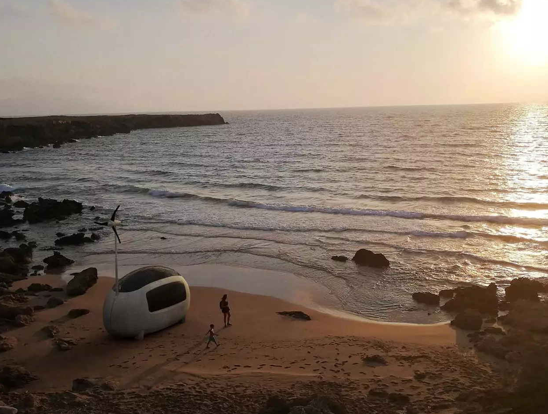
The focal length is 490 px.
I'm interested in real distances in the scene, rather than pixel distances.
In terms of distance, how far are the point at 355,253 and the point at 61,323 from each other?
45.1 ft

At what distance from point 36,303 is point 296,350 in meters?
10.6

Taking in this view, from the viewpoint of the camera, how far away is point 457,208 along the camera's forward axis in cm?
3359

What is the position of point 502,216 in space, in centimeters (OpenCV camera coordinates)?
(1441, 62, 3048)

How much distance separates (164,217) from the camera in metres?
34.3

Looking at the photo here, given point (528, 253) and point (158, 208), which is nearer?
point (528, 253)

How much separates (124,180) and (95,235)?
21.9 meters

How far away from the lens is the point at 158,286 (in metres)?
15.5

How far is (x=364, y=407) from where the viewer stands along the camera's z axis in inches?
429

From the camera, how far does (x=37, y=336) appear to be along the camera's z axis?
15298mm

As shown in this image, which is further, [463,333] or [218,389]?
[463,333]

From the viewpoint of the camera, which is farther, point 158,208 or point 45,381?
point 158,208

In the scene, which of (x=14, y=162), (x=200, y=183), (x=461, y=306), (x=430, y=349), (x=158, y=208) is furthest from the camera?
(x=14, y=162)

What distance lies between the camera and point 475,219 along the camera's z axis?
30.4 metres

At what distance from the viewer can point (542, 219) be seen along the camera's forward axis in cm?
2981

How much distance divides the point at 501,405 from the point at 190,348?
27.9 ft

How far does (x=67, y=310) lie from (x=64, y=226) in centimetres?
1633

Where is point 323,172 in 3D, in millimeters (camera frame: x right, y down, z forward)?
(5317, -3713, 52079)

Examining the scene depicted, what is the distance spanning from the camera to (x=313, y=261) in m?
24.2

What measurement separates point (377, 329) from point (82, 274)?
481 inches

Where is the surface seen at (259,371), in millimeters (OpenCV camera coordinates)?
(-385, 4318, 12847)

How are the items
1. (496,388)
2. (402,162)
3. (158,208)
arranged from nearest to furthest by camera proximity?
(496,388) → (158,208) → (402,162)

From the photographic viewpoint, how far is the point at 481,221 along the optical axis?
29999mm
